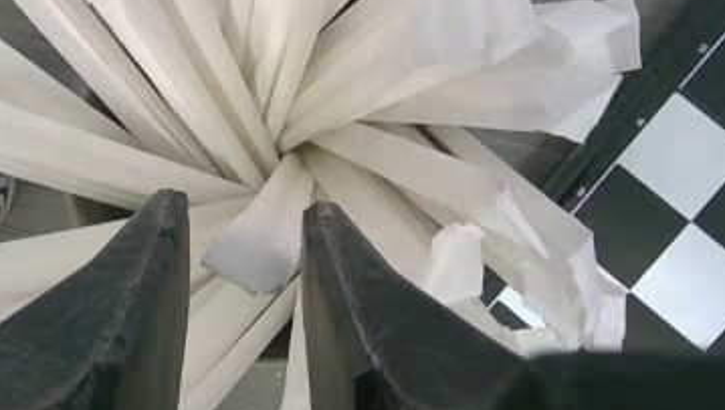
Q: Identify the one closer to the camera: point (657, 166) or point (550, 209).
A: Point (550, 209)
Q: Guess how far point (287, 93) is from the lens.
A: 6.3 inches
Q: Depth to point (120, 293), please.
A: 3.8 inches
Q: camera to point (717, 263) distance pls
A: 14.1 inches
